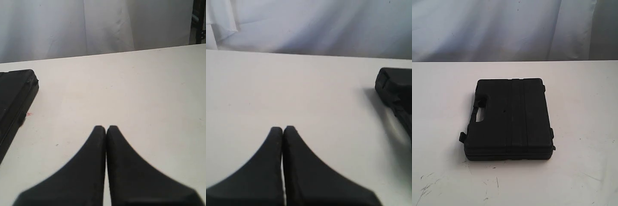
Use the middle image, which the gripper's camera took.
> the case seen at (400, 98) less than 22 centimetres from the end effector fingertips
Reply YES or NO.
NO.
